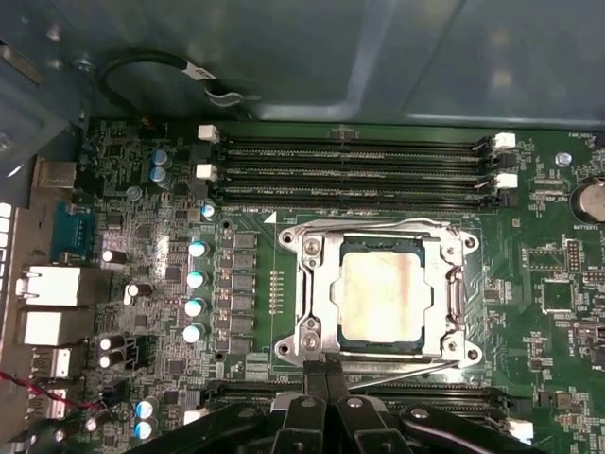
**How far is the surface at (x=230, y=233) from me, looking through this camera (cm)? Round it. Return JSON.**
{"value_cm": 19}

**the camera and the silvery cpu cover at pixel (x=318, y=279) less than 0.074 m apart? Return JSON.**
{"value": false}

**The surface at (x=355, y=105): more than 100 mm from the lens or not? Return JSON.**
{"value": true}

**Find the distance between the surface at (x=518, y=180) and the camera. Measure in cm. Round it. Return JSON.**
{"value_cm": 20}

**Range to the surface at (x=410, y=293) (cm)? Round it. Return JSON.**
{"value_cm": 18}

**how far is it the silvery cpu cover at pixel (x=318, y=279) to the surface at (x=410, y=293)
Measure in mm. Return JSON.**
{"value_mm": 45}

